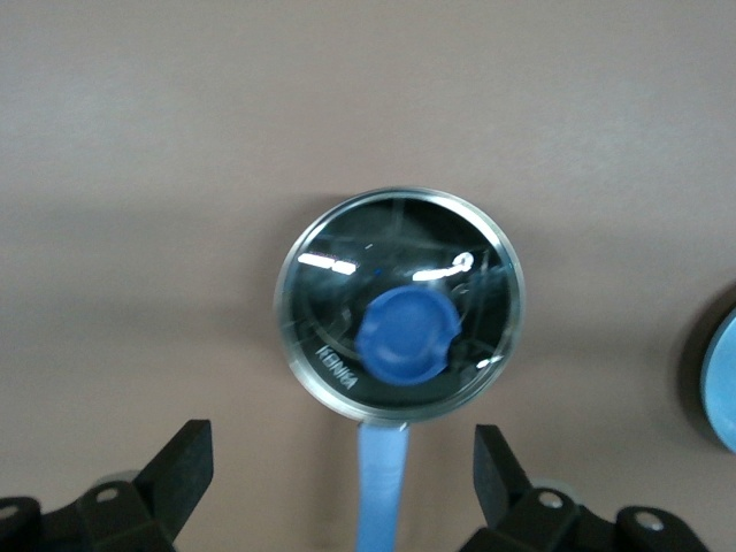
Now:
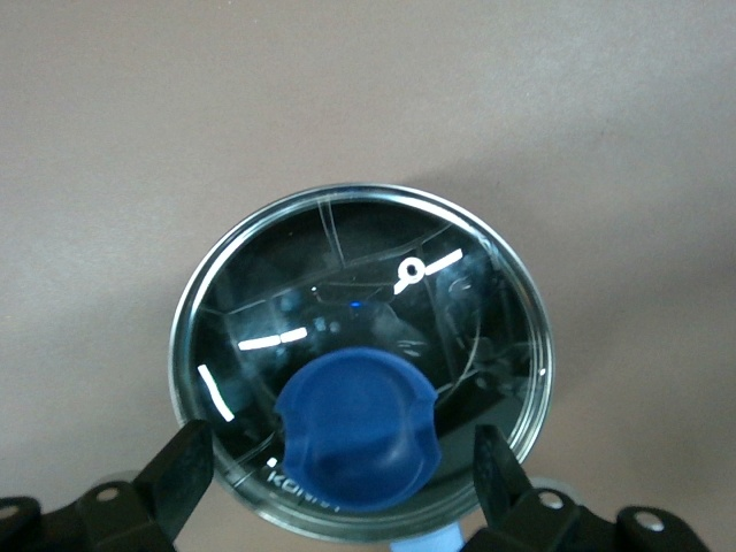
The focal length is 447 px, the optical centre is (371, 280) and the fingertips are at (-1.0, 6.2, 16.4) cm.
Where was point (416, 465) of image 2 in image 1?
[430, 366]
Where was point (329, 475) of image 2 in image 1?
[379, 352]
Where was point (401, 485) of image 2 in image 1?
[416, 374]
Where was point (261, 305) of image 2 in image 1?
[353, 242]
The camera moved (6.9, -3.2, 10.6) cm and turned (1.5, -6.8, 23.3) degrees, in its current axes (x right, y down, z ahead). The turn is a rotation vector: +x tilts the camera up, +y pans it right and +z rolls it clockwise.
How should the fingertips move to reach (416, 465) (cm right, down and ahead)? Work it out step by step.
Same point in image 1: (430, 366)
Lens distortion: small
Without the rotation = (430, 366) rotated by (-1.5, 6.8, -23.3) degrees = (517, 338)
Shift in y = 338 - 465 = -127 px
Pixels from centre = 338 - 280 = 58 px
Depth = (focal length · move down - pixels from centre · move ahead) / shift = (447 · (-3.2) - 58 · 10.6) / (-127) = (-1430.4 - 614.8) / (-127) = -2045.2 / (-127) = 16.1 cm
Right of the camera = (x - centre x) · depth / focal length = (416 - 371) · 16.1 / 447 = 1.6 cm
Down from the camera = (y - centre y) · depth / focal length = (465 - 280) · 16.1 / 447 = 6.7 cm
Offset = (right, down, depth) - fingertips = (1.6, 6.7, 16.1) - (-1.0, 6.2, 16.4) = (2.6, 0.5, -0.3) cm
Would closing now pinch that exact spot? maybe
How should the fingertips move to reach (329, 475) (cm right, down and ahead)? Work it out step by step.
Same point in image 1: (379, 352)
Lens distortion: small
Without the rotation = (379, 352) rotated by (-1.5, 6.8, -23.3) degrees = (462, 345)
Shift in x = 462 - 329 = 133 px
Pixels from centre = 462 - 371 = 91 px
Depth = (focal length · move right - pixels from centre · move ahead) / shift = (447 · 6.9 - 91 · 10.6) / 133 = (3084.3 - 964.6) / 133 = 2119.7 / 133 = 15.9 cm
Right of the camera = (x - centre x) · depth / focal length = (329 - 371) · 15.9 / 447 = -1.5 cm
Down from the camera = (y - centre y) · depth / focal length = (475 - 280) · 15.9 / 447 = 6.9 cm
Offset = (right, down, depth) - fingertips = (-1.5, 6.9, 15.9) - (-1.0, 6.2, 16.4) = (-0.5, 0.7, -0.5) cm
Would closing now pinch that exact spot? yes
